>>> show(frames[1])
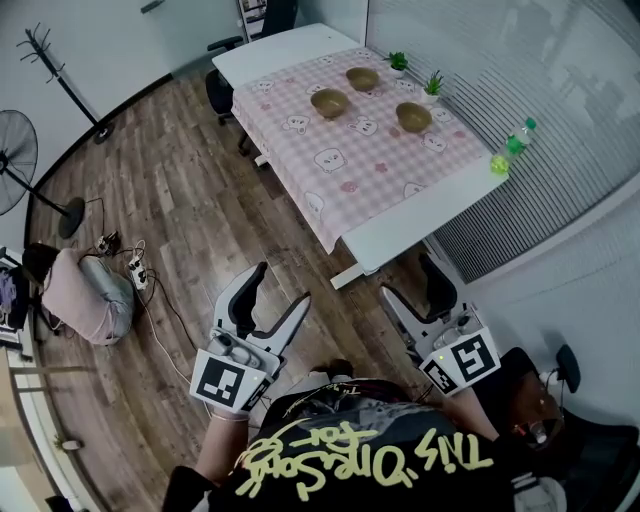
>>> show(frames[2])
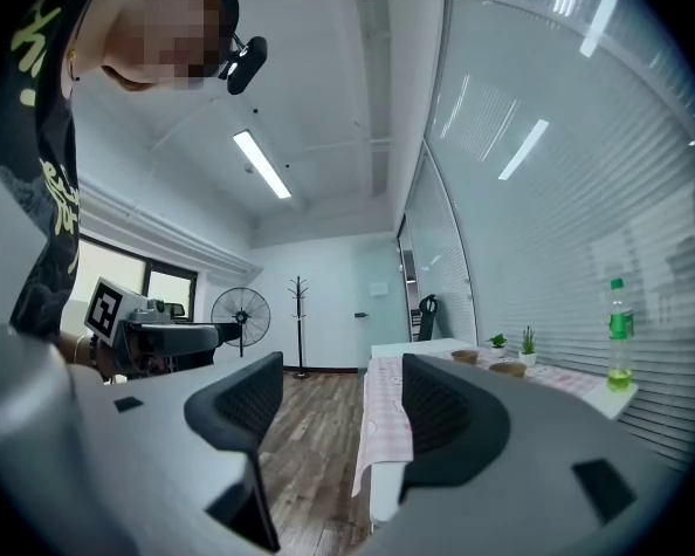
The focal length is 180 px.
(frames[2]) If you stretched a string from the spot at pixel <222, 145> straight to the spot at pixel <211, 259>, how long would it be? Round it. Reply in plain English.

~1.8 m

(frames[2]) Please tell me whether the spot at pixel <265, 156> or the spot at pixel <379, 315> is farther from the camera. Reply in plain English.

The spot at pixel <379, 315> is further.

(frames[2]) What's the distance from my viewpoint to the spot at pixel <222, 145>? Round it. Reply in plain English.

Roughly 1.8 m from the viewpoint.

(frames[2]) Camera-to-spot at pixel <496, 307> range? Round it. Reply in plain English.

Approximately 0.7 m.

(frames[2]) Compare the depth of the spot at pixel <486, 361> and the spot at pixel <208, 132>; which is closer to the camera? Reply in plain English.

The spot at pixel <486, 361> is nearer the lens.

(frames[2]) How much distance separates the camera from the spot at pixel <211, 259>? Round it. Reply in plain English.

It's roughly 2.5 m from the lens.

